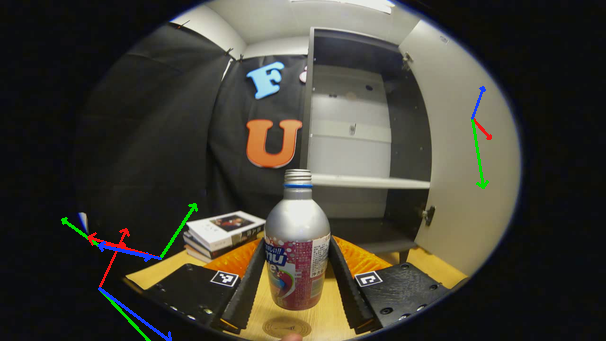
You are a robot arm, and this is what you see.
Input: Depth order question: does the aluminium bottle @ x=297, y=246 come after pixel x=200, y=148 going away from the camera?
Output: No.
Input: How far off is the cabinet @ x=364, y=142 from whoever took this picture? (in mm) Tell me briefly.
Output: I'd estimate 554 millimetres.
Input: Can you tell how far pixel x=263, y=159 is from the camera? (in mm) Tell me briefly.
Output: I'd say 736 millimetres.
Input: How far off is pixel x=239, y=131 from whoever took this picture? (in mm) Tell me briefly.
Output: I'd say 761 millimetres.
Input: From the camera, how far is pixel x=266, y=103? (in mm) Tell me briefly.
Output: Maybe 789 millimetres.
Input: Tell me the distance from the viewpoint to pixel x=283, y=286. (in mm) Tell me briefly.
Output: Somewhere near 101 millimetres.
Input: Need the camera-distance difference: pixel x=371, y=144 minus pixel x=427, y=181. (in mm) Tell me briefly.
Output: 244 millimetres.
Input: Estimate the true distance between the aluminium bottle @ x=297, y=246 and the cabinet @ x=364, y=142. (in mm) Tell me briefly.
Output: Roughly 554 millimetres in a straight line.
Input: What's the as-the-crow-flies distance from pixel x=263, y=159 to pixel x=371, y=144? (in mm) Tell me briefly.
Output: My estimate is 507 millimetres.
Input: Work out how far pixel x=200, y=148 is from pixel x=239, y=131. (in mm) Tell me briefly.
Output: It comes to 249 millimetres.
